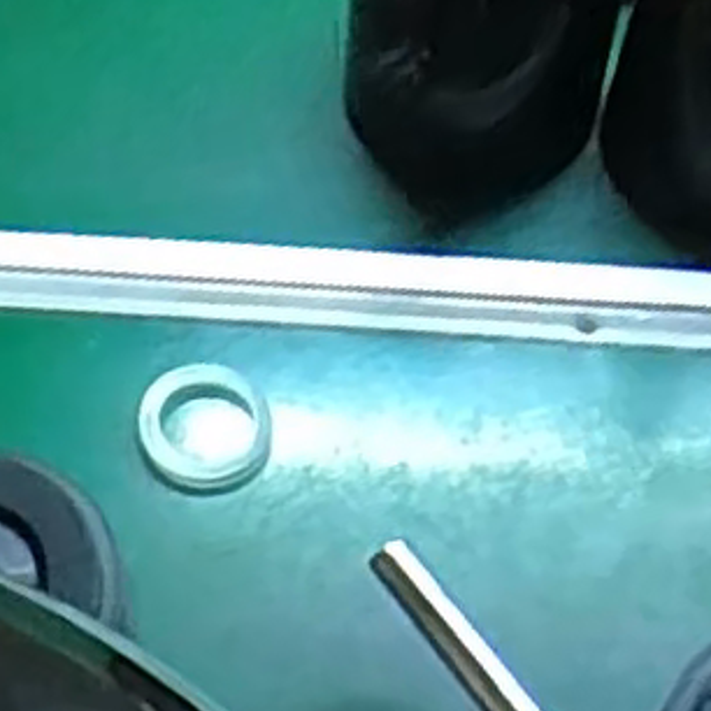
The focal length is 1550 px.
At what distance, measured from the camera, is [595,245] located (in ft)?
2.363

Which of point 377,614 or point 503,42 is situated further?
point 503,42

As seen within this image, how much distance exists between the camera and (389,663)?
619 mm

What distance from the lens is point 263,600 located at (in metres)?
0.635

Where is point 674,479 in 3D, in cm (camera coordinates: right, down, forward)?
(13.4, 5.2, 66.8)

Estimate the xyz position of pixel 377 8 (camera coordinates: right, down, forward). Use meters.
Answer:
(0.009, -0.142, 0.630)

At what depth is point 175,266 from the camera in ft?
2.337

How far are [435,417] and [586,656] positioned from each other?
4.73 inches

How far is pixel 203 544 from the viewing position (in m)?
0.646

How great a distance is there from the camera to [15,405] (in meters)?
0.671

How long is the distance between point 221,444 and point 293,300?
3.17 inches

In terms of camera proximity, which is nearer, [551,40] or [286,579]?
[286,579]

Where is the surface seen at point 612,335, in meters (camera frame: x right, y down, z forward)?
(0.114, -0.009, 0.700)

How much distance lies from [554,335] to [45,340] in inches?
9.00

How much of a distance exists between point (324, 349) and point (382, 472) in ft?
0.210

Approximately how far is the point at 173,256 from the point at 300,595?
0.574 ft

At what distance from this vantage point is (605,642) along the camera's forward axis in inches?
24.75

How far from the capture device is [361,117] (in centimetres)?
73.7

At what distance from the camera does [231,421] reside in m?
0.667

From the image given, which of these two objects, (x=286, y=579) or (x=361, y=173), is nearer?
(x=286, y=579)

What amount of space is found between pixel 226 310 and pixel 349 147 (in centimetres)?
11.7
